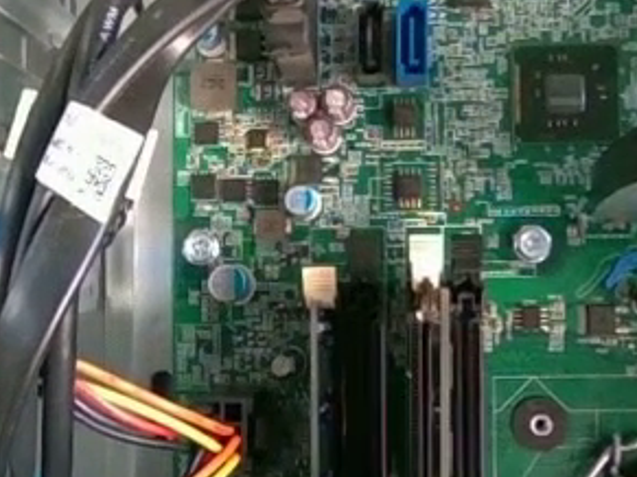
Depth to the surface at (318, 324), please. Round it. I'd estimate 6 inches.
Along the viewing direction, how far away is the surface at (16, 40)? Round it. Estimated at 6 inches.
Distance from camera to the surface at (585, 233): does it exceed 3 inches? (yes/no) Yes.
